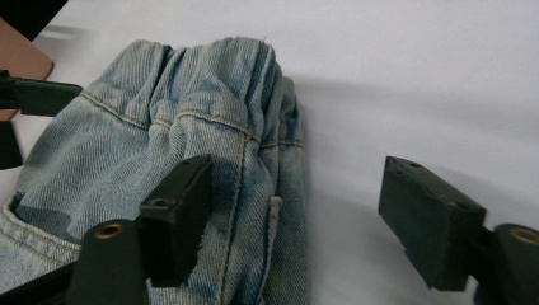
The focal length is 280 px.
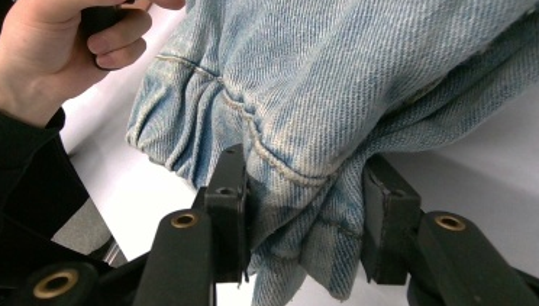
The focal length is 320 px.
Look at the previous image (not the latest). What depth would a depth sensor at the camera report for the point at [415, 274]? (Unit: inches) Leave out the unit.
4.2

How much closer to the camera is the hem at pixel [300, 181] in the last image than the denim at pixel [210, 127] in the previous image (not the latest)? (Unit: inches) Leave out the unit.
1.0

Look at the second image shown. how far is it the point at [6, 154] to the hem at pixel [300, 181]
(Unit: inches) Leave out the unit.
10.8

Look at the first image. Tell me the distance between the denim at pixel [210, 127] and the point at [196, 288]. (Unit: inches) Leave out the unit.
2.1

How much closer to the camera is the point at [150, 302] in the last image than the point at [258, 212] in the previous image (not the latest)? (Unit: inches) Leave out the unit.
2.0

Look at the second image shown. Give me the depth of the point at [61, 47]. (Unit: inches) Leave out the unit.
7.9

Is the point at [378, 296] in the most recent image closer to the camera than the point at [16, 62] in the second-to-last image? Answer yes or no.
yes

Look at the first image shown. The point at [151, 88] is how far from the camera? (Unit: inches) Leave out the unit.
5.4

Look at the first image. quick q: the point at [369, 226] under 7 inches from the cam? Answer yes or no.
yes

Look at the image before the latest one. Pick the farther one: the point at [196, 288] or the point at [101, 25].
point at [101, 25]

